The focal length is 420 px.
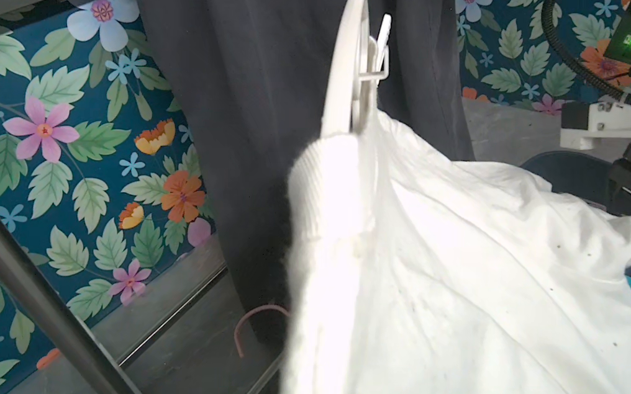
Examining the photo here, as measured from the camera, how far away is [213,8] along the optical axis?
0.381 meters

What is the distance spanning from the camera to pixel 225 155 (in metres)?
0.457

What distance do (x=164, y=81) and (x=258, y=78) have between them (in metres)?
0.219

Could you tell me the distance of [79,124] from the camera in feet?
1.648

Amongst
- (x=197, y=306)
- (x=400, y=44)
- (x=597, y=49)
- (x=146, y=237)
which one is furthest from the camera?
(x=597, y=49)

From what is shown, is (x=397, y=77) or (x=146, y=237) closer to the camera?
(x=397, y=77)

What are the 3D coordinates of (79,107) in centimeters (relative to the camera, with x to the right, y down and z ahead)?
(-28.9, -10.4, 49.6)

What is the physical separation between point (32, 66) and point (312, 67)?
12.27 inches

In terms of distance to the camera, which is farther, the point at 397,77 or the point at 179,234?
the point at 179,234

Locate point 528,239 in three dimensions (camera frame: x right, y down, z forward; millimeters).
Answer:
(158, 29, 316)

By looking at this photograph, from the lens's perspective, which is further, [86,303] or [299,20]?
[86,303]

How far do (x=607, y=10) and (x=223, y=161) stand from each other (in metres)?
0.658

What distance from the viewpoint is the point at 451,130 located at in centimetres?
48.4

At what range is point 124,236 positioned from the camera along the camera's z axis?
58.8 centimetres

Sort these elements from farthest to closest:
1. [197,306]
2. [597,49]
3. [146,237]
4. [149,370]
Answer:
[597,49] → [146,237] → [197,306] → [149,370]

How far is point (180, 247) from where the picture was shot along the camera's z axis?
0.658m

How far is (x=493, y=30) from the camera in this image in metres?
0.803

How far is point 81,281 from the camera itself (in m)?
0.564

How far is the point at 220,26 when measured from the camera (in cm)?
38.8

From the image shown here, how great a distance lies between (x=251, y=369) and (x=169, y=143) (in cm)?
31.0

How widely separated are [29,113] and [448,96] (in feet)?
1.553

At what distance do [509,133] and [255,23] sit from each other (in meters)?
0.538

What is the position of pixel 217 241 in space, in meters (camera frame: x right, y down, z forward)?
(-0.160, 0.065, 0.674)
